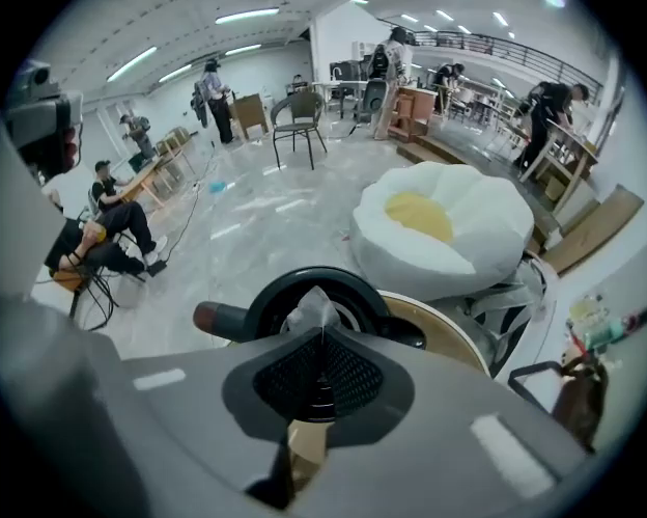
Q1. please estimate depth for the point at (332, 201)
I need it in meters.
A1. 1.139 meters

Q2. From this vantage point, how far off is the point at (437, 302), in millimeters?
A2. 699 millimeters

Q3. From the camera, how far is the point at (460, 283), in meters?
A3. 0.417 meters

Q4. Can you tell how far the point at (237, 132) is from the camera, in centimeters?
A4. 244.7 centimeters

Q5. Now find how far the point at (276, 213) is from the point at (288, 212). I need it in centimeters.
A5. 9.7 centimeters

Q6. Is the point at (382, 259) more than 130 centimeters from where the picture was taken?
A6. nope

